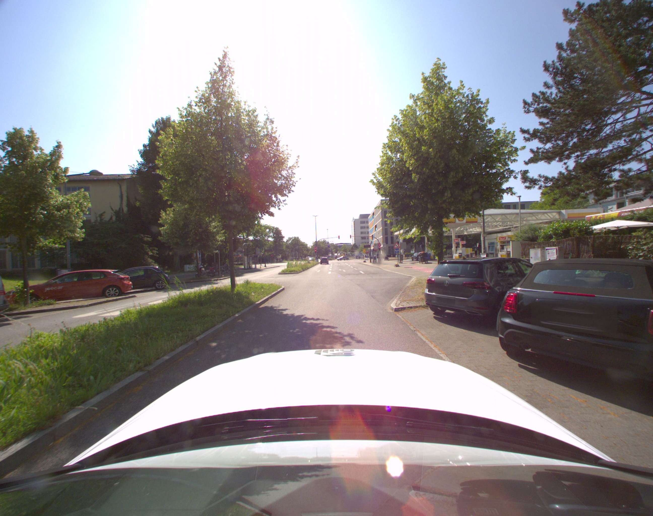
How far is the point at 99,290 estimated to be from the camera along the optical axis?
37.2 feet

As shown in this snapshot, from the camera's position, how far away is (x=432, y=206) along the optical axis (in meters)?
8.07

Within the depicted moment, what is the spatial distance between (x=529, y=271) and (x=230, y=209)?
25.2 ft

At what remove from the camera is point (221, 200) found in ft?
28.4

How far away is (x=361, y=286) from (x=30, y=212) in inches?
533

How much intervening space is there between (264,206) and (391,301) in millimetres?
5119

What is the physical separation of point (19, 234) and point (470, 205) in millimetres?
17134

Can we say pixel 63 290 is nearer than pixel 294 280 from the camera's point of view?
Yes

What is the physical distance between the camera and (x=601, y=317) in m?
2.73

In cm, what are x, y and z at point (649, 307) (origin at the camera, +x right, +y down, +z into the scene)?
(322, 50, 247)

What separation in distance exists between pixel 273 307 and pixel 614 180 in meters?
13.5

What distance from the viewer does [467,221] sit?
98.5ft

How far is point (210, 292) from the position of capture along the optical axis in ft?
26.7

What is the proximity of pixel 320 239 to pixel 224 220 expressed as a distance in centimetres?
4951

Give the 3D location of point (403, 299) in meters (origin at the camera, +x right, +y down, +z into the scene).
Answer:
(2.32, 1.34, 7.79)

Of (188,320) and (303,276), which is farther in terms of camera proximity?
(303,276)

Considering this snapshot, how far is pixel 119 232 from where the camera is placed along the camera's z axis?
29210 mm

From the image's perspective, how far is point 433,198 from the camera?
8.22 m

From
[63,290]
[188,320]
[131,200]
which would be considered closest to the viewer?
[188,320]

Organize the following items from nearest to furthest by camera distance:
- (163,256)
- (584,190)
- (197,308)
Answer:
(197,308)
(584,190)
(163,256)

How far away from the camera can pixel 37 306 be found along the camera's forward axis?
9198 millimetres

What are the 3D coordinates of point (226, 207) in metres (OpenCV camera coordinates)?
(-3.29, -1.52, 7.69)

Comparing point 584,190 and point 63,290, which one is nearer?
point 584,190
